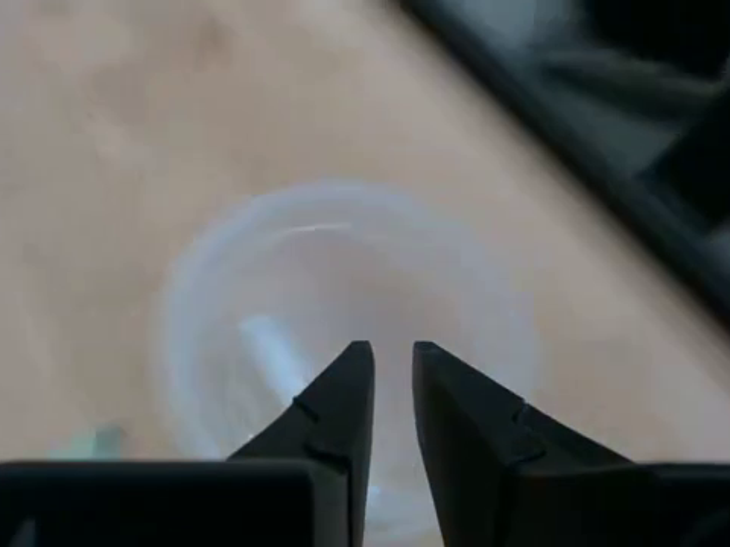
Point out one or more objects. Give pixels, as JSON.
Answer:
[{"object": "clear cup", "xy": [336, 289]}]

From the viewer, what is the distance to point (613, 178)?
0.264 m

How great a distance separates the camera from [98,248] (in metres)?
0.188

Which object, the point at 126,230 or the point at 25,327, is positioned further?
the point at 126,230

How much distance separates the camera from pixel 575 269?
24.3 cm

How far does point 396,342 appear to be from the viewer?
0.636ft

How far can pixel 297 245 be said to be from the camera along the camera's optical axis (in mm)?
174

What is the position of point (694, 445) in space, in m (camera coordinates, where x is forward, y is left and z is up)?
(0.208, -0.135, -0.071)

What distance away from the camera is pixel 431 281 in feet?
0.646

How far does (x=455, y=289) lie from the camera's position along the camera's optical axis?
0.651 feet

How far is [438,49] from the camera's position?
12.16 inches

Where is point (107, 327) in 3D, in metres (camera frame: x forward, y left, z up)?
(0.173, 0.093, -0.019)

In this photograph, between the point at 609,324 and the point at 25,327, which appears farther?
the point at 609,324

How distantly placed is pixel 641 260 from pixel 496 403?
21.8cm

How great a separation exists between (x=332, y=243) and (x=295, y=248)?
0.043 feet

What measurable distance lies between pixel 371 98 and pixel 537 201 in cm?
10.4

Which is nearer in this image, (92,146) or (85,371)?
(85,371)

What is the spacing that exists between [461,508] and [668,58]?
223.2cm
